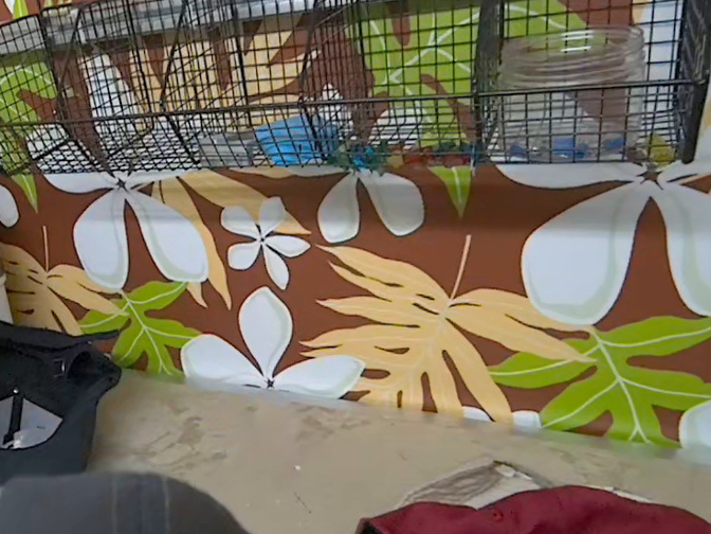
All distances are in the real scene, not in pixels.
distance from the spot at pixel (598,41) to the spot at pixel (220,450) is roughly 17.8 inches
The z-distance from the camera to the spot at pixel (492,485) is 18.8 inches.
Along the camera's viewing axis, the spot at pixel (265,224) is 29.6 inches out.
The distance from the camera to the spot at pixel (361,11) is 25.0 inches.
Ranking the spot at pixel (528,290) and the spot at pixel (598,41) by depth, the farther comes out as the spot at pixel (528,290).
From where the picture was taken, the spot at pixel (605,309) is about 27.4 inches away.
